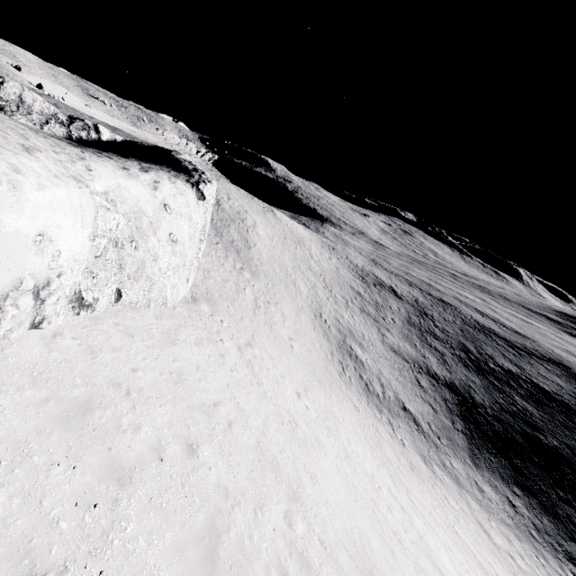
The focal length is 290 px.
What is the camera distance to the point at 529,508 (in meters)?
30.0

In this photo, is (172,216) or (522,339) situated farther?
(522,339)

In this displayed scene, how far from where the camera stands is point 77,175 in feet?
31.8

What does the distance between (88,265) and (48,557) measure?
7.83 m

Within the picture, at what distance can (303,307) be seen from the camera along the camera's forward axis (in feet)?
124

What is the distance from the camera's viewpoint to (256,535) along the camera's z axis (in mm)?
7324

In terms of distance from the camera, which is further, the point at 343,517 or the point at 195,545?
the point at 343,517

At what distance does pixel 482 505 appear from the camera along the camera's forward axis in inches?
1077

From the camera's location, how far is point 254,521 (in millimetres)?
7688

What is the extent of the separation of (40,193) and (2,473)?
5.89 metres

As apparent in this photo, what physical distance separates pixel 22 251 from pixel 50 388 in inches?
127

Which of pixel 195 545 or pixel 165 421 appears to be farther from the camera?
pixel 165 421

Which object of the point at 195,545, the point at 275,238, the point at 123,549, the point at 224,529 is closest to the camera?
the point at 123,549

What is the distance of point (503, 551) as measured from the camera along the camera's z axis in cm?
2242

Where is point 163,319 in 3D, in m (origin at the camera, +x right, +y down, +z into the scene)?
(-6.10, 1.56, 14.10)

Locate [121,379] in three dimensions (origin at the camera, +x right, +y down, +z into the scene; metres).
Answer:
(-5.00, 2.73, 8.62)

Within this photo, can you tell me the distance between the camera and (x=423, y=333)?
185ft

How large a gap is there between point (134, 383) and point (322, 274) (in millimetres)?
46296

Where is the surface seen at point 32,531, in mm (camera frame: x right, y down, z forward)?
(-3938, 3758, 4445)

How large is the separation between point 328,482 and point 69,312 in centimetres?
1235

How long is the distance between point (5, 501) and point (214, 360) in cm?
1018

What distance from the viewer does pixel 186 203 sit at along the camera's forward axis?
54.4 ft

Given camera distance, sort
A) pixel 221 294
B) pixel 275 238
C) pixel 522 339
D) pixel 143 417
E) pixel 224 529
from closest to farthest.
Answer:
pixel 224 529 → pixel 143 417 → pixel 221 294 → pixel 275 238 → pixel 522 339
